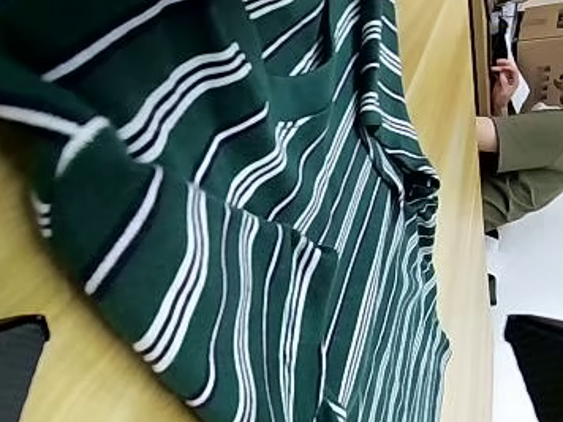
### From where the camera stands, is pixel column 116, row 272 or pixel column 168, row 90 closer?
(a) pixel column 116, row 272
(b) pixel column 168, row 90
(a) pixel column 116, row 272

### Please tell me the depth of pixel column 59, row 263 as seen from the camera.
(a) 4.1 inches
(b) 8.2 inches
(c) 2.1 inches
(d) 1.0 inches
(a) 4.1 inches

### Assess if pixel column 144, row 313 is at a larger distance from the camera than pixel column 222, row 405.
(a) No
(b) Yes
(a) No

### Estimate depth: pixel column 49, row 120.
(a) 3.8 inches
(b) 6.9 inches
(a) 3.8 inches

